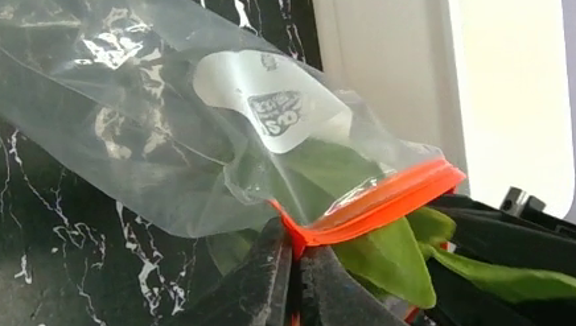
The camera is separated from the spot at pixel (243, 176) by 15.7cm.
Of the spot at pixel (344, 65) and the spot at pixel (494, 322), the camera is farther from the spot at pixel (344, 65).
The distance of the spot at pixel (317, 149) from the spot at pixel (264, 293) is about 6.9cm.
By my estimate, the spot at pixel (264, 293) is 9.5cm from the camera.
